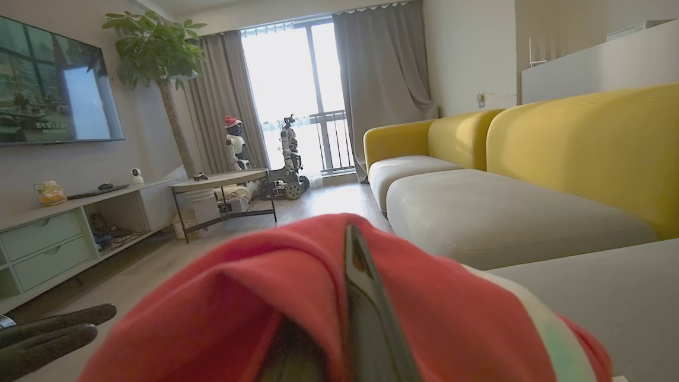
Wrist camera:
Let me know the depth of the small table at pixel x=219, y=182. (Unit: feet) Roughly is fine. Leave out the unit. 7
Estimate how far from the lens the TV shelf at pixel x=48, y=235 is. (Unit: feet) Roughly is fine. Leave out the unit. 5
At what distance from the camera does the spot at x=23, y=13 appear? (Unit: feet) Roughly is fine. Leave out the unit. 6
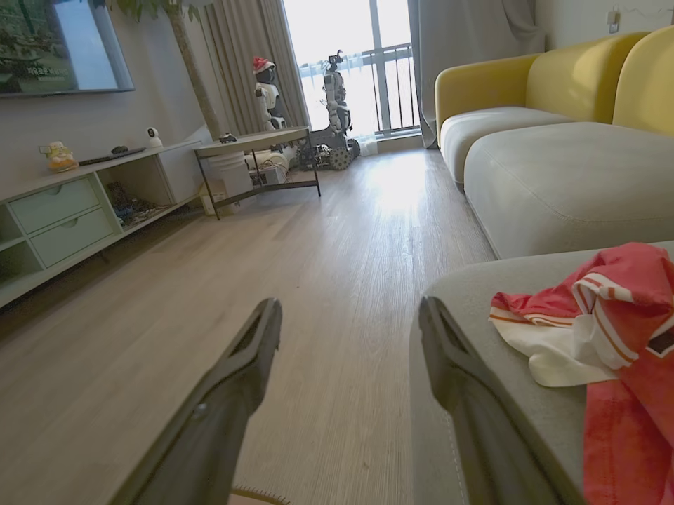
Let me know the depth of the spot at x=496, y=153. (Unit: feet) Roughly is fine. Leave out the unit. 4
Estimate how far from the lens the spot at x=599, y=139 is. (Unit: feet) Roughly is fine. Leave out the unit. 3
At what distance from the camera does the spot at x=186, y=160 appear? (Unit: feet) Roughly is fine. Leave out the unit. 8
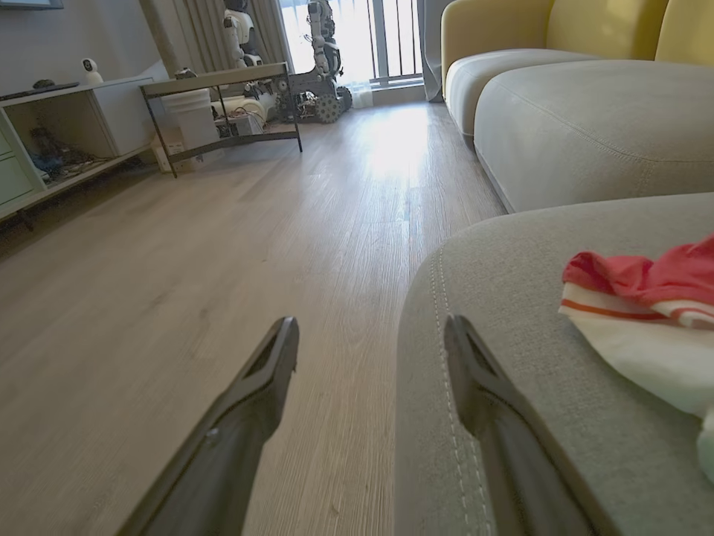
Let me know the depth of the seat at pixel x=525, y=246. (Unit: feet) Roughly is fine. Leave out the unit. 1
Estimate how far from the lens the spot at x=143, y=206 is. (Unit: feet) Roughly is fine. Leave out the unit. 6
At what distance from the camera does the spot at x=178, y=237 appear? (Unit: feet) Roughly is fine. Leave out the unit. 4
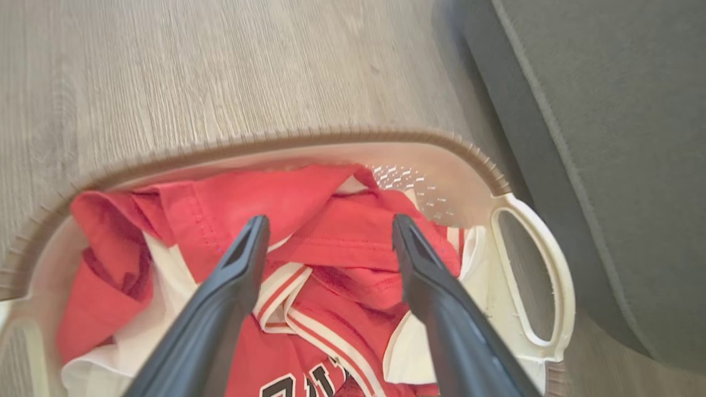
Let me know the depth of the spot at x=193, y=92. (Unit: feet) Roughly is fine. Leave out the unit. 1
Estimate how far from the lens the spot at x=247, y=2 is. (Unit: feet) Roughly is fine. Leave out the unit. 1
